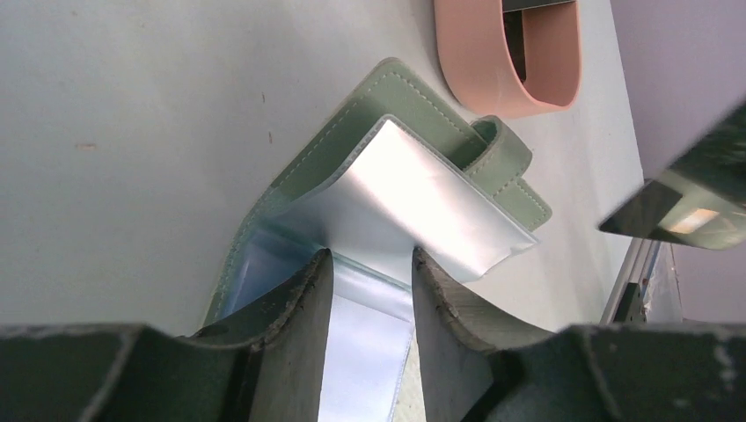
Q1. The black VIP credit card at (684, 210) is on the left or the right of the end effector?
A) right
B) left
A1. A)

